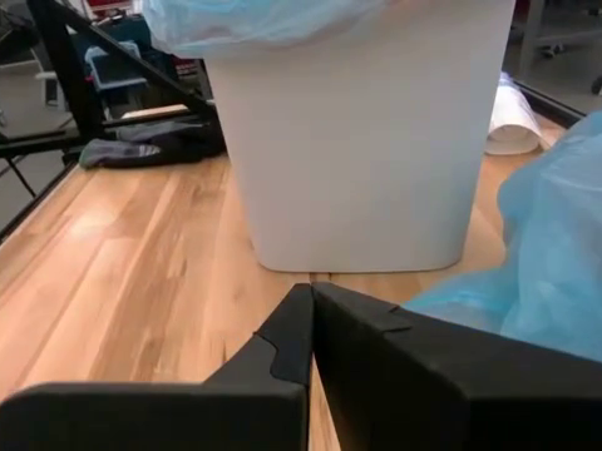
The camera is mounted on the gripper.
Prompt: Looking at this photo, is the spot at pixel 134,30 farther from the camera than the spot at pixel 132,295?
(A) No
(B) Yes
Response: (B)

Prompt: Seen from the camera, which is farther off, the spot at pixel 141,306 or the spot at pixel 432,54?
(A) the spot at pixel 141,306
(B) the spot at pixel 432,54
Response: (A)

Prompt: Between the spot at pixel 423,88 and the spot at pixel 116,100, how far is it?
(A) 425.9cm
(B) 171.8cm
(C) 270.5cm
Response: (C)

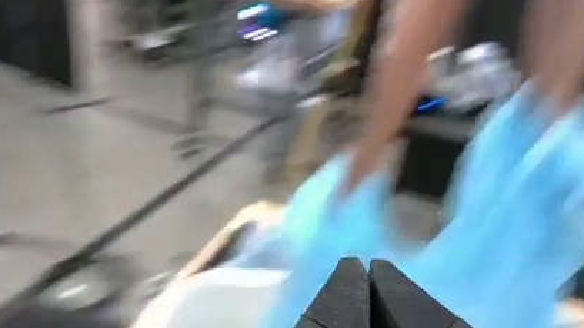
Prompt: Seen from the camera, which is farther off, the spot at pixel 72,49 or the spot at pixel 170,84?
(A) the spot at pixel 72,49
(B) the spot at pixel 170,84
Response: (B)

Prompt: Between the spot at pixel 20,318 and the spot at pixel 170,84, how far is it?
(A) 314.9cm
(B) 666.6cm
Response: (A)

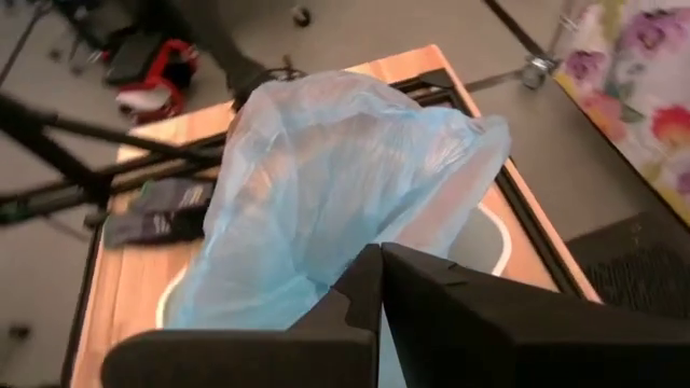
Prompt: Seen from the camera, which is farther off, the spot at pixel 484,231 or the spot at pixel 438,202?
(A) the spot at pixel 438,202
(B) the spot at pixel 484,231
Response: (B)

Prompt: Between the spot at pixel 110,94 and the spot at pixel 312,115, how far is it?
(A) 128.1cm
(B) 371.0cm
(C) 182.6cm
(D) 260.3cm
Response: (D)

